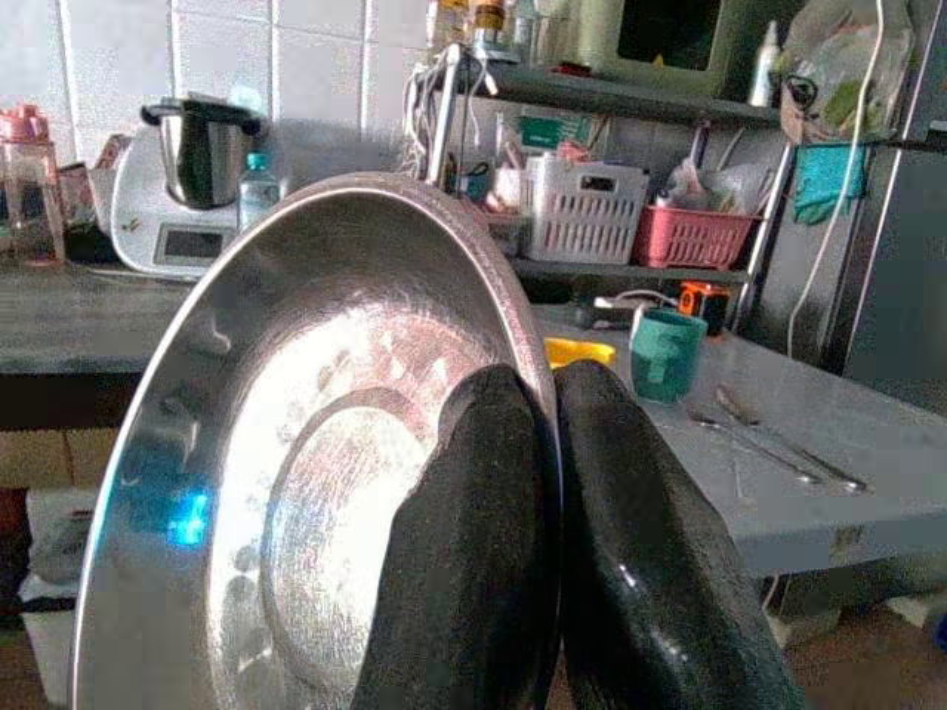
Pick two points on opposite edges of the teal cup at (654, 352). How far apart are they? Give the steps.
True span ~ 7.5 cm
Edges: (629, 346), (696, 363)
Apparent span = sqrt((696 - 629)**2 + (363 - 346)**2) = 69 px
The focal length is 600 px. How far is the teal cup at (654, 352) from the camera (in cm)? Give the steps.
Distance = focal length * true span / apparent span = 600 * 7.5 / 69 = 65.2 cm
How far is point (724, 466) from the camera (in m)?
0.536
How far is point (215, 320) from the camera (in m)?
0.184
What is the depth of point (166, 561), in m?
0.185
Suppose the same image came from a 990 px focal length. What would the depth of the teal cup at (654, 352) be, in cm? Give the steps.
Distance = focal length * true span / apparent span = 990 * 7.5 / 69 = 107.6 cm
